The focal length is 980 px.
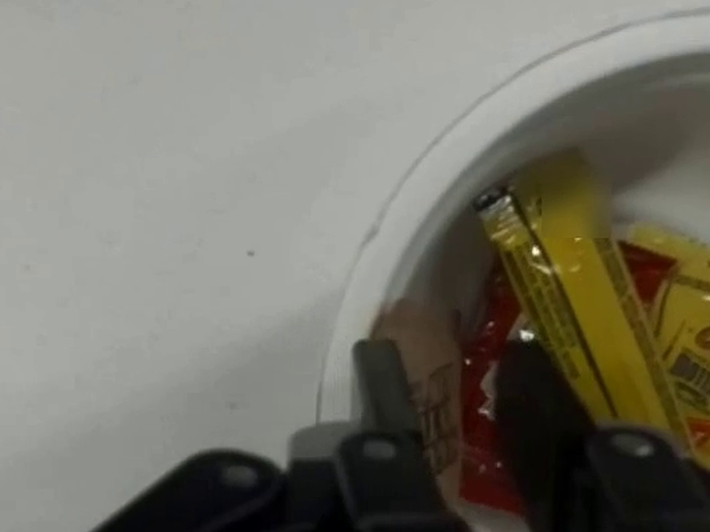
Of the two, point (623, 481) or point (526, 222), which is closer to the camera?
point (623, 481)

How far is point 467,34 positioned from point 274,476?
144 millimetres

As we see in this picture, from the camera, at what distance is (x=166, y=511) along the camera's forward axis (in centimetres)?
11.1

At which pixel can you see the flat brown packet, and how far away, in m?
[439, 401], 0.206 m

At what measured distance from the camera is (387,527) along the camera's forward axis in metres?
0.103

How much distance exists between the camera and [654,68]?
0.184 meters

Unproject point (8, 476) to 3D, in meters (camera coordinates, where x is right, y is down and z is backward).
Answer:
(-0.083, 0.051, -0.229)

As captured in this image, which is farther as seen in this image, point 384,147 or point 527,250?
point 384,147

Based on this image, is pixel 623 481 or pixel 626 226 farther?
pixel 626 226

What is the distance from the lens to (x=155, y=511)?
0.111m

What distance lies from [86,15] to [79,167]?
0.035 m

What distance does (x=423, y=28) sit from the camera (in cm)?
23.2

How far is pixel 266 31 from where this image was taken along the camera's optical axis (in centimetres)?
22.8

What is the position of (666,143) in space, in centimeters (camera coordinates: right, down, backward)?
(6.8, -2.7, -22.1)

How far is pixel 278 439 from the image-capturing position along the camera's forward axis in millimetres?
237

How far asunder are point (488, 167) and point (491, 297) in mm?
42

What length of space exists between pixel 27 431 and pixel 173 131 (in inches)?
3.13

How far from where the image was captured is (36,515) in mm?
231
